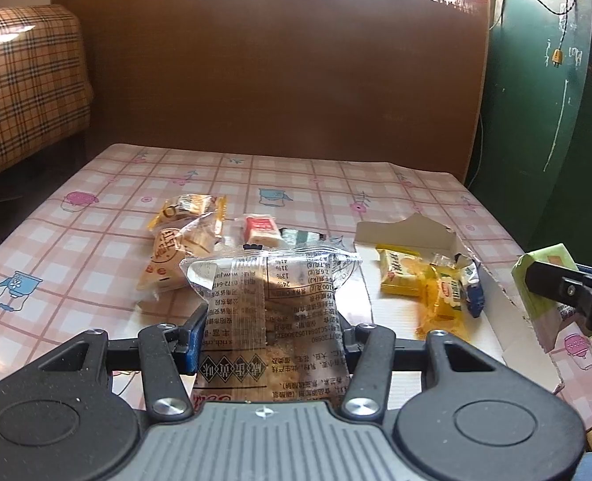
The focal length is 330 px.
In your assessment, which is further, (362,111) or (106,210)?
(362,111)

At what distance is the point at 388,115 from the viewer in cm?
112.5

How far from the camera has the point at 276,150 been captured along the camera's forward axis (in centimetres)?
118.4

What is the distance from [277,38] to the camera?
991 millimetres

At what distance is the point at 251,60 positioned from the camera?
3.366ft

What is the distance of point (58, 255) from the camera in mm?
369

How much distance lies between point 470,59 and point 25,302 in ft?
4.816

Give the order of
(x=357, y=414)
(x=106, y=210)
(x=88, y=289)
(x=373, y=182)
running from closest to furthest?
(x=357, y=414)
(x=88, y=289)
(x=106, y=210)
(x=373, y=182)

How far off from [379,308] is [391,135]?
0.960m

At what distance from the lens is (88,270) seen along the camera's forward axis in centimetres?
35.8

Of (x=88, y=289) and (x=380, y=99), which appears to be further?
(x=380, y=99)

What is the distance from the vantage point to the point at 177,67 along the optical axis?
1.019 meters

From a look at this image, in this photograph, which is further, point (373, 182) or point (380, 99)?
point (380, 99)

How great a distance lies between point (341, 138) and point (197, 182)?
0.722 m

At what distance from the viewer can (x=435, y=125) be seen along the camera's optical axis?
1.142m

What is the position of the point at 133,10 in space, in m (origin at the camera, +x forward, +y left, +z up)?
(0.893, 0.597, 0.862)

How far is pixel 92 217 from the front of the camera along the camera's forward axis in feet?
1.494

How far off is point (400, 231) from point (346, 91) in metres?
0.801

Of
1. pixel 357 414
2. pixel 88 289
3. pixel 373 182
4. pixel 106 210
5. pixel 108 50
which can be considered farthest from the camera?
pixel 108 50

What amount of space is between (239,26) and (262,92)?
26.4cm

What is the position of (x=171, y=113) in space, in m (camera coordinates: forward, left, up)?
(1.092, 0.455, 0.471)

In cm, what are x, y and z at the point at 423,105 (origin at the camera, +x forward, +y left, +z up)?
(110.7, -48.9, 50.5)

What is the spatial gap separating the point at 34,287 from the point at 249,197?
37.5cm
